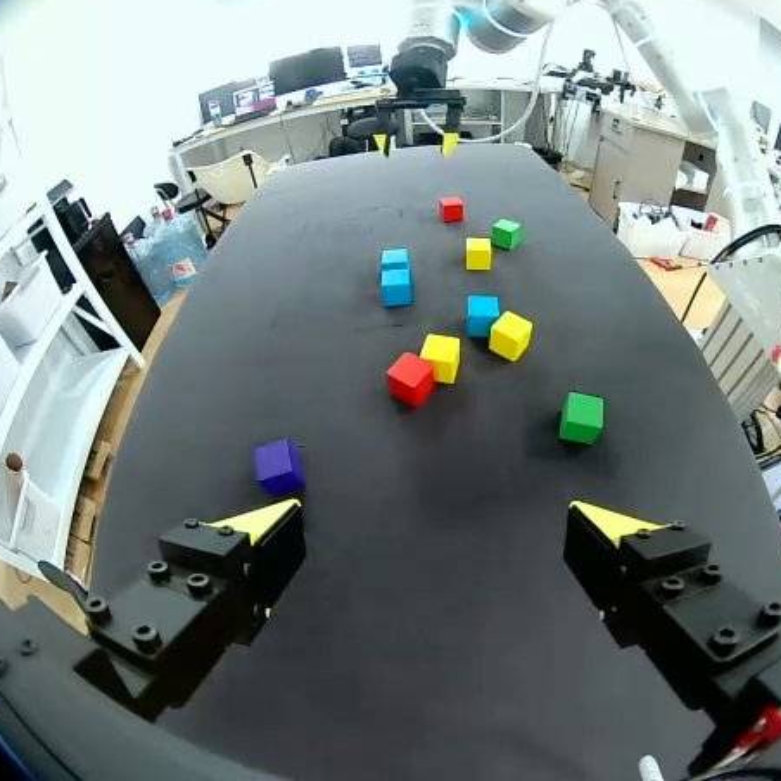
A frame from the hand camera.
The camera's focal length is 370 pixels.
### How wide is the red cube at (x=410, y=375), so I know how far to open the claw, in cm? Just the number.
4.0

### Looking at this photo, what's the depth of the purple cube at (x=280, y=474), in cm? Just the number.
25.1

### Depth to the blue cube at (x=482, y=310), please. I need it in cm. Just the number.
35.3

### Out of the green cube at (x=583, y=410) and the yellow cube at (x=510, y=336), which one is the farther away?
yellow cube

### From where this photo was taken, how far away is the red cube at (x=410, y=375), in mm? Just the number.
305

